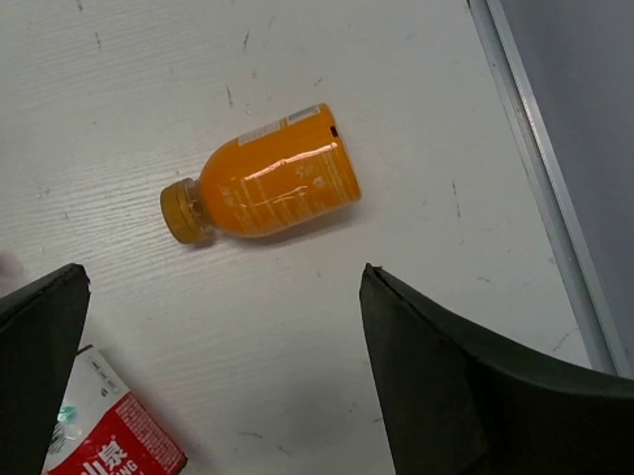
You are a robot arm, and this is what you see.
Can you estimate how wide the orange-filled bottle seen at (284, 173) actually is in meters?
Something like 0.060 m.
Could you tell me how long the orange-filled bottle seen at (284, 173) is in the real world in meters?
Somewhere around 0.119 m.
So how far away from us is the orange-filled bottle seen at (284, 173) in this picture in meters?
Roughly 0.281 m.
